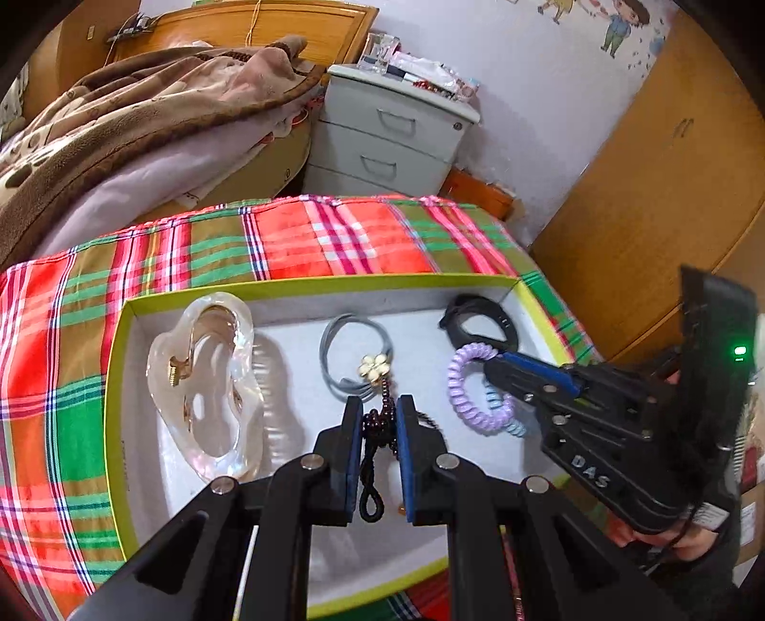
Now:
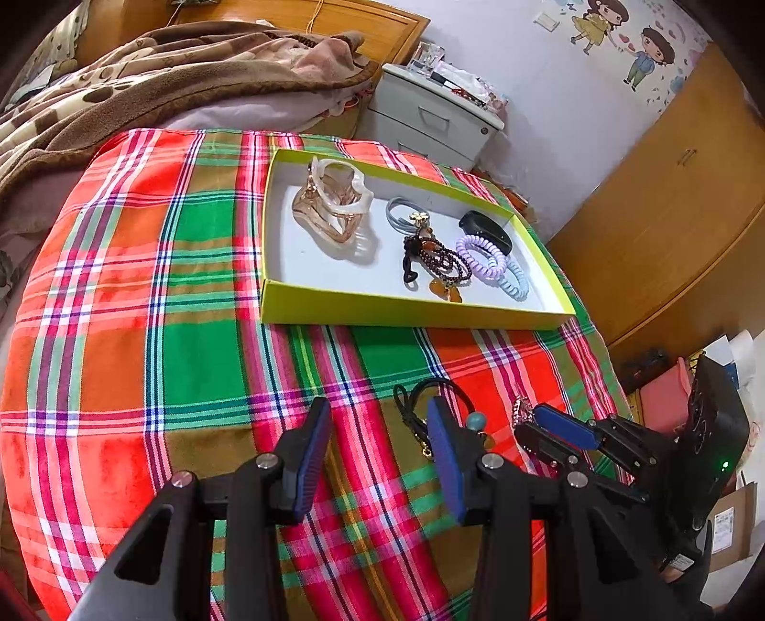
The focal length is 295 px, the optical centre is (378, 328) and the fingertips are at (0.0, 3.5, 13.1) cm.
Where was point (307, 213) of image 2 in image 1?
[177, 426]
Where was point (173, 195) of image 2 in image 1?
[46, 392]
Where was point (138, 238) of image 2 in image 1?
[33, 473]
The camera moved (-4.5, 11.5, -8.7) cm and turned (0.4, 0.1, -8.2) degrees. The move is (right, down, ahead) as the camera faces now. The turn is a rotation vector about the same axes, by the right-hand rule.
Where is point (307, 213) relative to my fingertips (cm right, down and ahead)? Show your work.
In image 1: (177, 426)
Lens distortion: too large to triangulate
Depth by eye ≈ 18.7 cm
Right of the camera ≈ -4.9 cm
Down from the camera ≈ -7.9 cm
From the fingertips = (right, down, depth) - fingertips = (-4.9, -7.9, 18.7) - (0.0, 3.5, 13.1) = (-4.9, -11.4, 5.6) cm
Between the fingers? no
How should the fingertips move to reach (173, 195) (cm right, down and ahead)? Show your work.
In image 1: (46, 392)
Lens distortion: too large to triangulate
Depth by eye ≈ 16.9 cm
Right of the camera ≈ -15.8 cm
Down from the camera ≈ -10.3 cm
From the fingertips = (right, down, depth) - fingertips = (-15.8, -10.3, 16.9) - (0.0, 3.5, 13.1) = (-15.8, -13.8, 3.8) cm
Between the fingers? no
